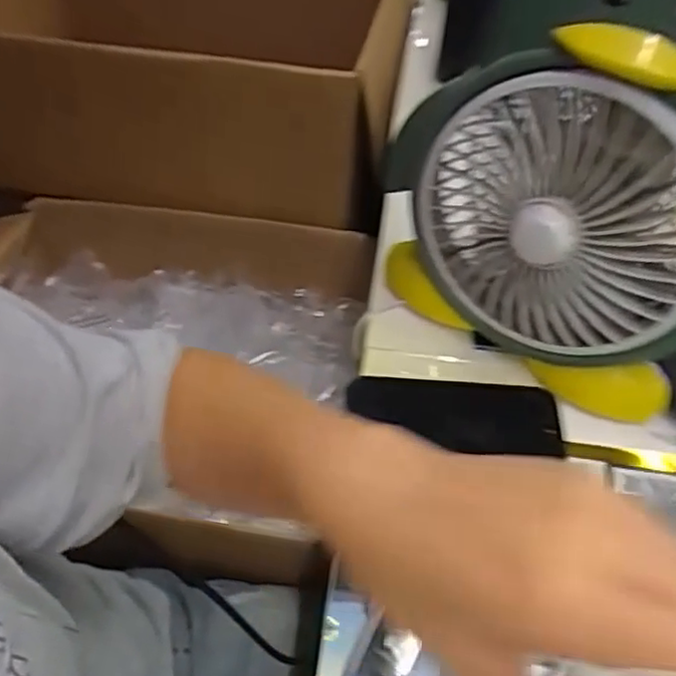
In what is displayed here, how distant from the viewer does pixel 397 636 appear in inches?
14.93

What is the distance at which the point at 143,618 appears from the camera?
0.493 metres

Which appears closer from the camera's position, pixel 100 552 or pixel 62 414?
pixel 62 414

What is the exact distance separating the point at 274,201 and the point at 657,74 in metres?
0.568

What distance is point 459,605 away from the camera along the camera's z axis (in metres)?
0.188

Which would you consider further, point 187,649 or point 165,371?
point 187,649

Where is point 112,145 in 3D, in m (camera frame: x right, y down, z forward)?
(-0.305, -0.258, 0.847)

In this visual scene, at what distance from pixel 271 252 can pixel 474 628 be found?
0.668 meters

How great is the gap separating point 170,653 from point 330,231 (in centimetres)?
49.5

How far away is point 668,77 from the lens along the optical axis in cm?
33.9

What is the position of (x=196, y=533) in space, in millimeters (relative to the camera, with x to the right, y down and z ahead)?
(-124, 171, 546)

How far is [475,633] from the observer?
0.616ft

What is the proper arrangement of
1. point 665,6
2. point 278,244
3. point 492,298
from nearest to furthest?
1. point 665,6
2. point 492,298
3. point 278,244

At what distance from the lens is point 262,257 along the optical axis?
0.822 m

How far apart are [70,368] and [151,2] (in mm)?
1066

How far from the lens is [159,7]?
3.791 ft

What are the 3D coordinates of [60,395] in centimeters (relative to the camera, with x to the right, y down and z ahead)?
(-13.2, 2.7, 29.3)

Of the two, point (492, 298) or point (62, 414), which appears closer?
point (62, 414)

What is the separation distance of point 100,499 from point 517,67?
33.3cm

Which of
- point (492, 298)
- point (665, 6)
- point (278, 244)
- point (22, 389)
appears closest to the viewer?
point (22, 389)

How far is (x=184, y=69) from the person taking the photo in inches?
28.18

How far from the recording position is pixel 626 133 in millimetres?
374

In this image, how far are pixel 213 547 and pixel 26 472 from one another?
0.294 metres
